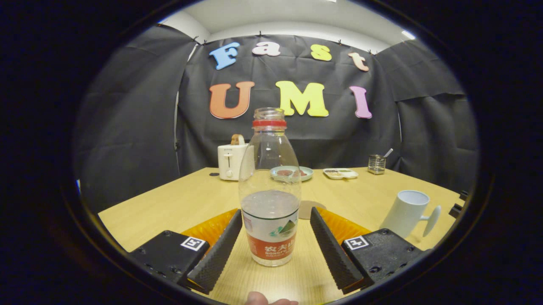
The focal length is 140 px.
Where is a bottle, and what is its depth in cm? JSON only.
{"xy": [270, 182], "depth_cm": 11.9}
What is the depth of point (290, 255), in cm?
14.3
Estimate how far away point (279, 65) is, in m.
0.812
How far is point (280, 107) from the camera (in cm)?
81.3
